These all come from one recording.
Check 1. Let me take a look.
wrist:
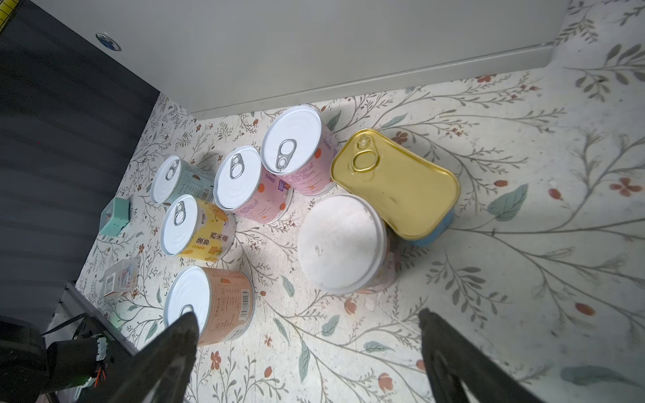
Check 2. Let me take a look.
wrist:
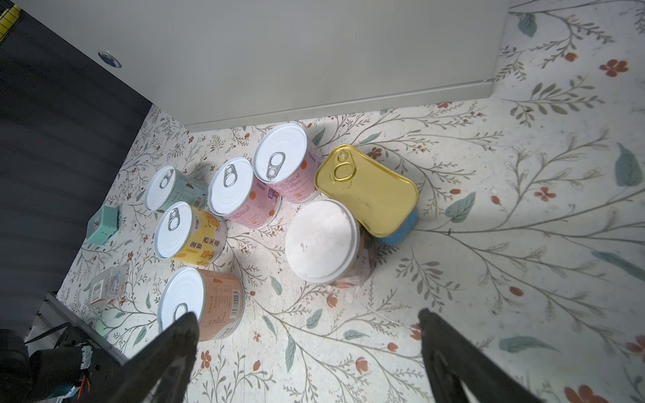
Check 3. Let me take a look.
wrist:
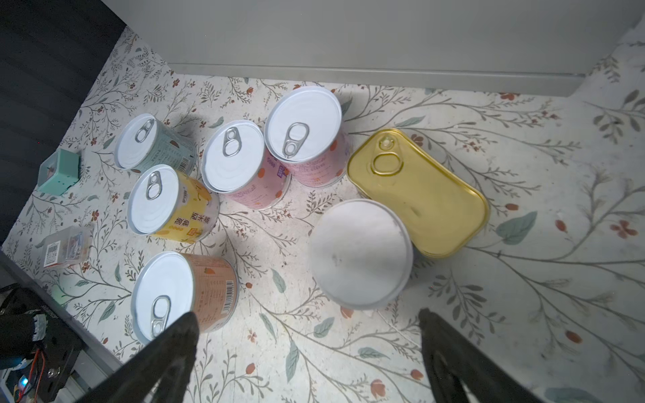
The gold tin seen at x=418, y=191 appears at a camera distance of 167 millimetres.
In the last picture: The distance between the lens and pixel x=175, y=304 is 196 millimetres.
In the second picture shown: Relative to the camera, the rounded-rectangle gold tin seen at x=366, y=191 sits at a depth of 210 millimetres.
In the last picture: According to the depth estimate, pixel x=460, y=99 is 224 millimetres from the camera.
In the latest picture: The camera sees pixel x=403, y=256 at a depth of 133 millimetres.
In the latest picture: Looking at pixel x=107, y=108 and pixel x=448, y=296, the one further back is pixel x=107, y=108.
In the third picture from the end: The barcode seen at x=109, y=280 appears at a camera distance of 405 millimetres.
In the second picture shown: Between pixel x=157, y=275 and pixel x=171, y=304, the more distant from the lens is pixel x=157, y=275.
